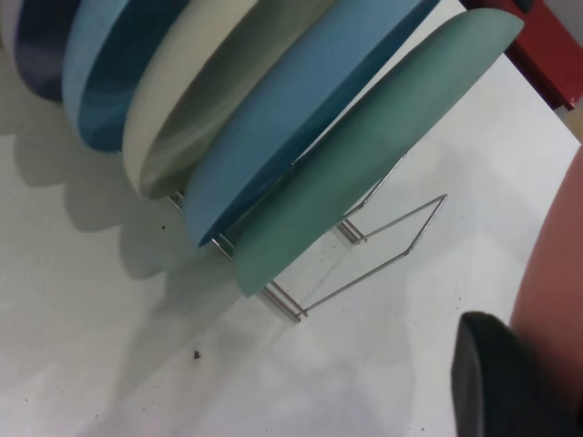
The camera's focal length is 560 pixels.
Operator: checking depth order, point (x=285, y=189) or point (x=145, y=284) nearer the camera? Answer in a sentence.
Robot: Point (x=285, y=189) sits closer.
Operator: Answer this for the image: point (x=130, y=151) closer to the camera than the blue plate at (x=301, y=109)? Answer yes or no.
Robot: no
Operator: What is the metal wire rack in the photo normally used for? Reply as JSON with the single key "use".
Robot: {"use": "holding dishes upright to dry or store"}
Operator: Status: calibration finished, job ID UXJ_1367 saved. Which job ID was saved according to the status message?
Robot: The job ID is UXJ_1367.
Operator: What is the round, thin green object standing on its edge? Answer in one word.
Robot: Plate
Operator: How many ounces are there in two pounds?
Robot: There are 32 ounces in two pounds.
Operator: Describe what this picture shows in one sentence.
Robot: Several colored plates, including blue, beige and green ones, stand upright in a metal wire rack on a white surface.
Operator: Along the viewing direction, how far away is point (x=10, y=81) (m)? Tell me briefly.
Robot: 0.311 meters from the camera.
